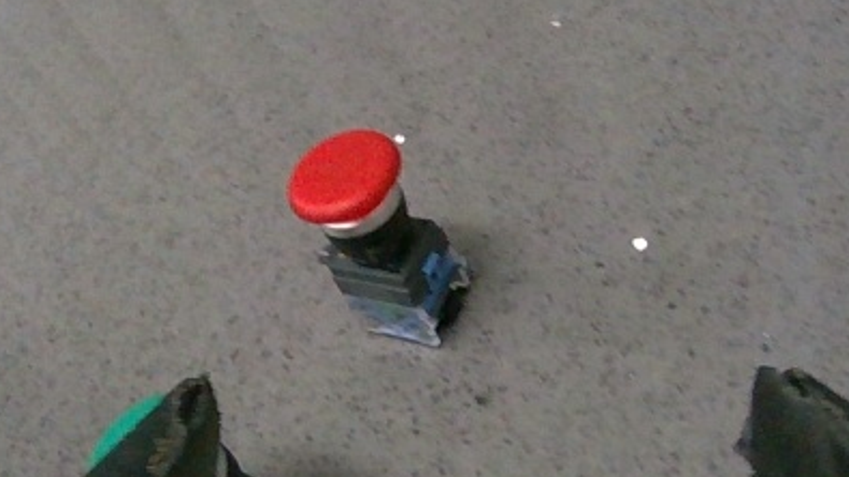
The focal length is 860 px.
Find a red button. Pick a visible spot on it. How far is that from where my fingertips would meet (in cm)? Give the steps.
Where the fingertips would meet: at (452, 400), depth ≈ 10.0 cm
Red button: at (344, 177), depth ≈ 26.3 cm
Ahead = object depth − fingertip depth = 26.3 − 10.0 = 16.3 cm
Right of the fingertips ≈ -2.0 cm
Down from the fingertips ≈ -3.2 cm
Total distance = √(ahead² + right² + down²) = √(16.3² + (-2.0)² + (-3.2)²) = 16.7 cm
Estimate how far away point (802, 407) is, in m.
0.091
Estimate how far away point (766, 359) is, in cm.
25.5
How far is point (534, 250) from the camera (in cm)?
31.5
